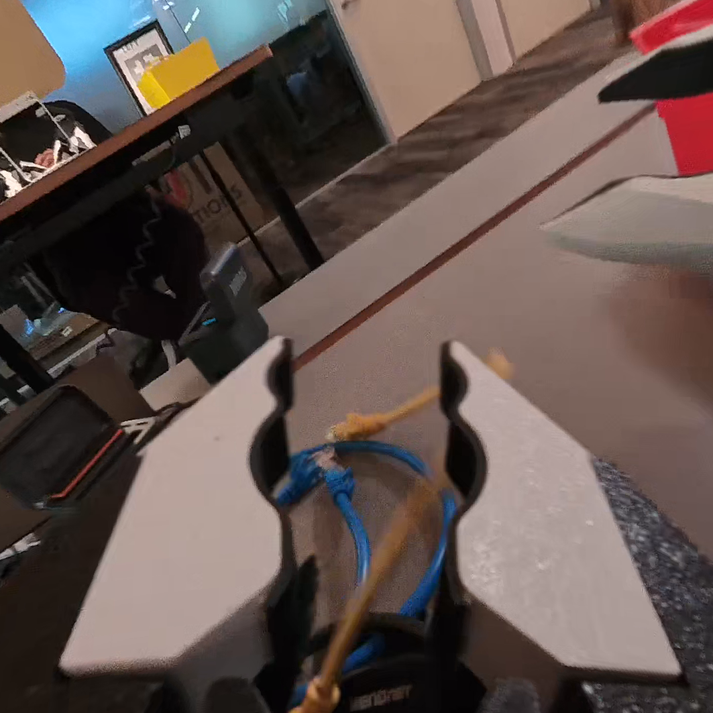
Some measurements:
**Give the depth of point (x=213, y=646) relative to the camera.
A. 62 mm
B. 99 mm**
A.

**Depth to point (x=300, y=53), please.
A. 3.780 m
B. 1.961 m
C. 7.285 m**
A.

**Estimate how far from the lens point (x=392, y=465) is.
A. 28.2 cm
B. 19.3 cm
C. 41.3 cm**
A.

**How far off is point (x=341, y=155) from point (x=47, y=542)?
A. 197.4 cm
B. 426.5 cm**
B.

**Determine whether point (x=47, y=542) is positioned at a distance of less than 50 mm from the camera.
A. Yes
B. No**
B.

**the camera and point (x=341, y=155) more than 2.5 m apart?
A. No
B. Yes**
B.

